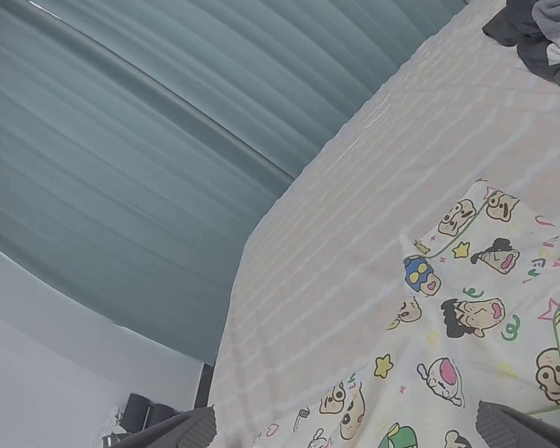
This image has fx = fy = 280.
> The surface at (110, 418) closer than 10 ft to the lens?
yep
> How far from the camera would you say the surface at (502, 181) is?
Estimated at 0.9 ft.
> Does the surface at (333, 383) appear closer to the camera than the surface at (213, 313) in this picture?
yep
